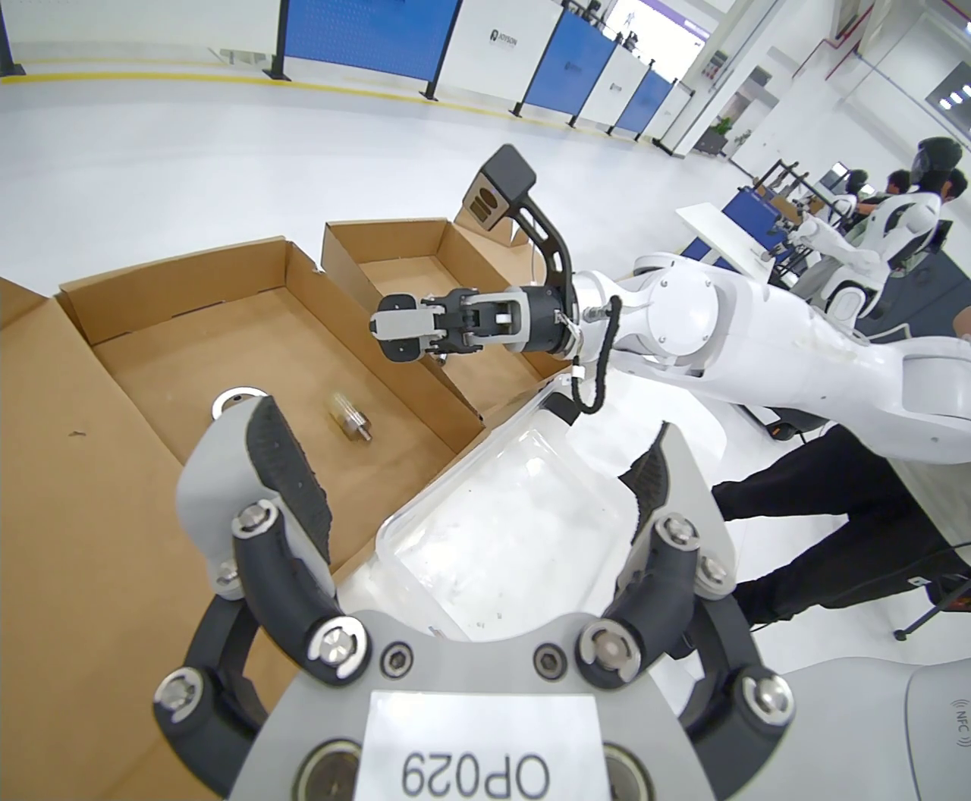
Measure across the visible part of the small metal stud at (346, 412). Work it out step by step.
Real size: about 6.4 cm
Edges: (332, 394), (368, 441)
Size in the image = sqrt((368 - 332)^2 + (441 - 394)^2) = 59 px
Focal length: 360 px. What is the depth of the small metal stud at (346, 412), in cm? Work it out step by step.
Depth = focal length * real size / size in the image = 360 * 6.4 / 59 = 39.1 cm
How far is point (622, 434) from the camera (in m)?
0.556
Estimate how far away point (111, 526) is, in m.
0.204
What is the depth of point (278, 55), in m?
2.102
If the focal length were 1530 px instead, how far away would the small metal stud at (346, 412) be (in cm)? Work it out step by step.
Depth = focal length * real size / size in the image = 1530 * 6.4 / 59 = 166.0 cm
